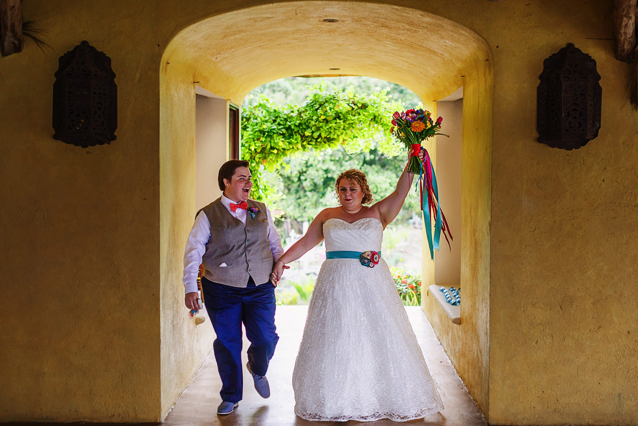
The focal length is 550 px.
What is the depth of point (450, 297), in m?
5.355
